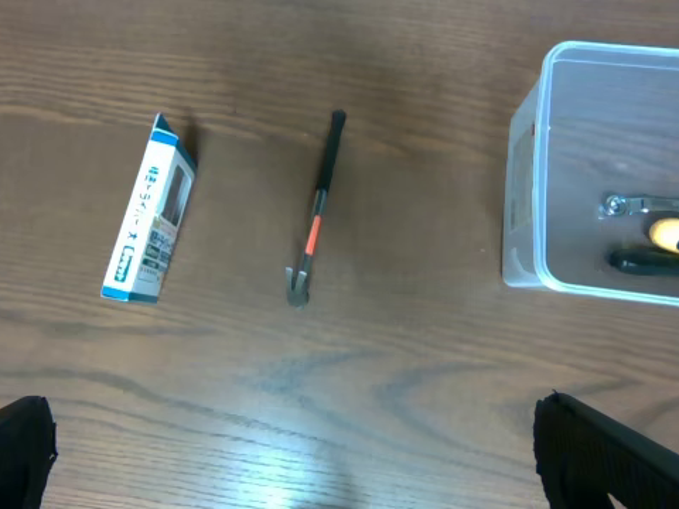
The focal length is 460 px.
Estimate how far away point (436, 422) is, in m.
0.387
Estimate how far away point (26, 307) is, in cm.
41.7
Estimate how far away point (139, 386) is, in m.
0.402
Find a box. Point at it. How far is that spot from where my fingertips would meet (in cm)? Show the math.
Where the fingertips would meet: at (302, 417), depth ≈ 9.5 cm
Box: at (149, 232), depth ≈ 34.7 cm
Forward = object depth - fingertip depth = 34.7 - 9.5 = 25.2 cm
Right of the fingertips ≈ -11.9 cm
Down from the fingertips ≈ -5.1 cm
Total distance = sqrt(forward^2 + right^2 + down^2) = sqrt(25.2^2 + (-11.9)^2 + (-5.1)^2) = 28.3 cm
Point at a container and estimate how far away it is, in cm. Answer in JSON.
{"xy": [635, 118], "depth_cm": 42.2}
